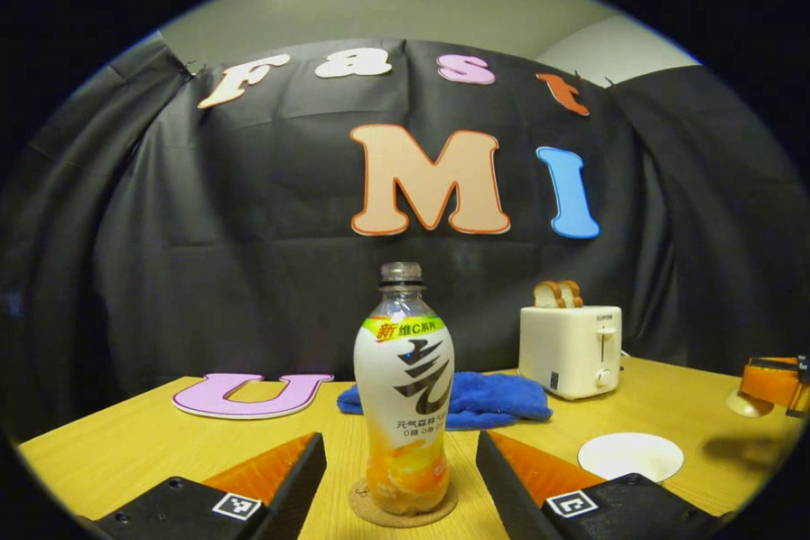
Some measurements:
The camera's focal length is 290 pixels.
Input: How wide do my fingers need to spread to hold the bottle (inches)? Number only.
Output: 2.1
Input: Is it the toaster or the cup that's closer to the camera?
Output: cup
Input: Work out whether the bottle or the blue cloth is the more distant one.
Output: blue cloth
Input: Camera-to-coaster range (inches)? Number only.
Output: 6.7
